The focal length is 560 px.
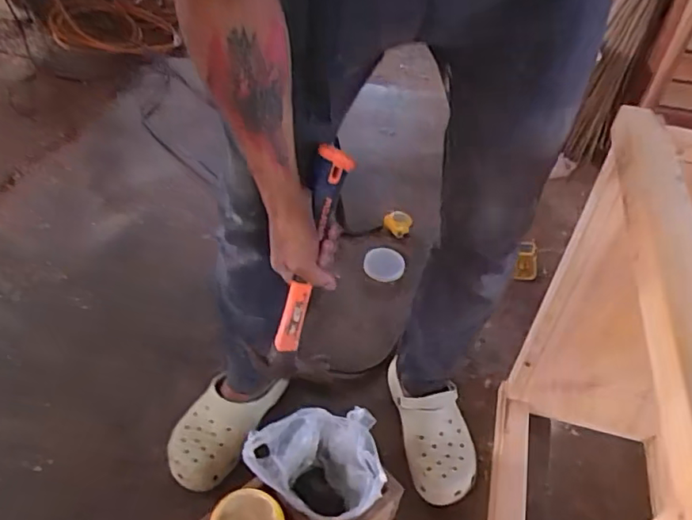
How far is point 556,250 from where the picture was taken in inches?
55.77

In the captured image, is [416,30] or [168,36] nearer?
[416,30]

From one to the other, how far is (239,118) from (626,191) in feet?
1.315

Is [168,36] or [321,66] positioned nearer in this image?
[321,66]

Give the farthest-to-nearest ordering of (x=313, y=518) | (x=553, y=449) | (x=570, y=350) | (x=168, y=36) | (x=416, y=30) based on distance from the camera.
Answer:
(x=168, y=36), (x=553, y=449), (x=570, y=350), (x=313, y=518), (x=416, y=30)

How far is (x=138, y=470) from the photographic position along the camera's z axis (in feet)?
3.118

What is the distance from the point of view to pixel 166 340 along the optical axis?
1159 millimetres

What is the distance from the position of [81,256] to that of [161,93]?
63.4 centimetres

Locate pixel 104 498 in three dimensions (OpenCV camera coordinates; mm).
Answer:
(-384, 379, 896)

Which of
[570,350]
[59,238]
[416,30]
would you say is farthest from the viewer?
[59,238]

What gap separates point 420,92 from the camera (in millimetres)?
1774

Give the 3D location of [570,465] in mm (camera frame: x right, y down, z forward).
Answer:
(380, 347, 951)

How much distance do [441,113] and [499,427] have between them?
3.583 feet

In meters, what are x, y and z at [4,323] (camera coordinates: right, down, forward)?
(-0.651, 0.120, 1.071)

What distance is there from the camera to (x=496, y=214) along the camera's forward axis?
0.635 metres

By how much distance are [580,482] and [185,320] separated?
827 mm

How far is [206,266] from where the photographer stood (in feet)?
4.355

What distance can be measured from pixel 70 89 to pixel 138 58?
213mm

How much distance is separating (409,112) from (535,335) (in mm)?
986

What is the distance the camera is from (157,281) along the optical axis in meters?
1.241

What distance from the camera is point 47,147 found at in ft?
4.736

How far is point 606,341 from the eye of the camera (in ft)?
2.791

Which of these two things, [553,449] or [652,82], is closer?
[553,449]
